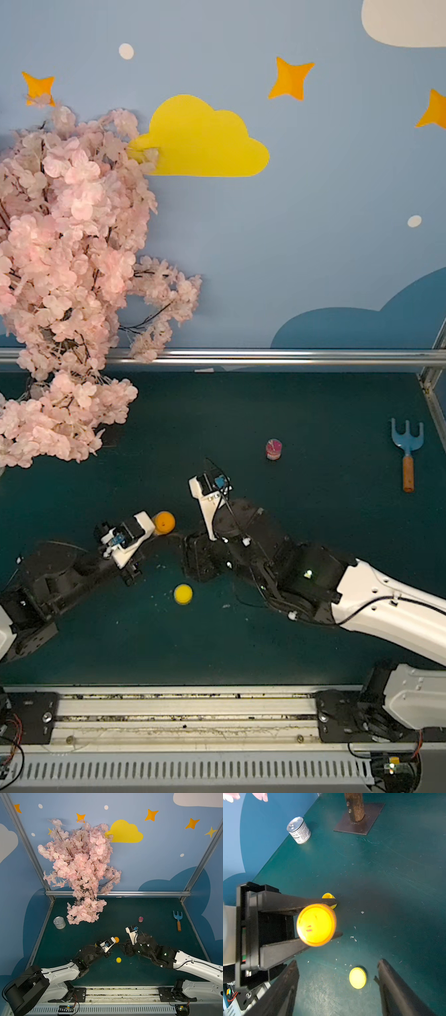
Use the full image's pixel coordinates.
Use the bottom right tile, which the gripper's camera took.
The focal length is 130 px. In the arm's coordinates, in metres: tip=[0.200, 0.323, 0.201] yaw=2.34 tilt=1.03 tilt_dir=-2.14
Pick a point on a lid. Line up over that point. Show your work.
Lid: pixel (316, 925)
Spot straight below the gripper: (370, 974)
Gap right in the image ≈ -0.012 m
Gap up in the image ≈ 0.030 m
Image right, in the arm's axes = (cos(yaw), sin(yaw)) = (cos(2.34), sin(2.34)) = (-0.696, 0.718)
Image up, in the arm's axes = (-sin(yaw), cos(yaw)) = (-0.718, -0.696)
Move = gap right × image right + gap up × image up = -0.012 × (-0.696, 0.718) + 0.030 × (-0.718, -0.696) = (-0.013, -0.029) m
New position = tip + move = (0.200, 0.323) + (-0.013, -0.029) = (0.187, 0.294) m
Length of the move = √((-0.013)² + (-0.029)²) = 0.032 m
Already lined up (within 0.02 m)? 0.032 ≥ 0.02, so no
